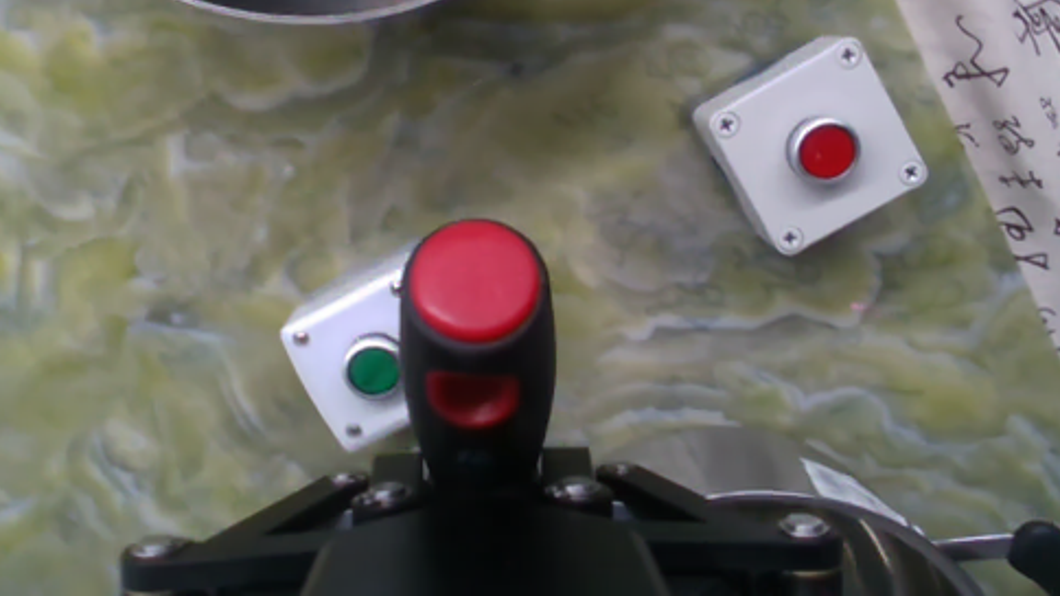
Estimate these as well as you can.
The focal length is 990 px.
Tell me the distance from the viewpoint to the red button at <826, 156>. Answer in cm.
42.9 cm
Wider than 4 cm? I mean the red button at <826, 156>. Return a boolean.
False
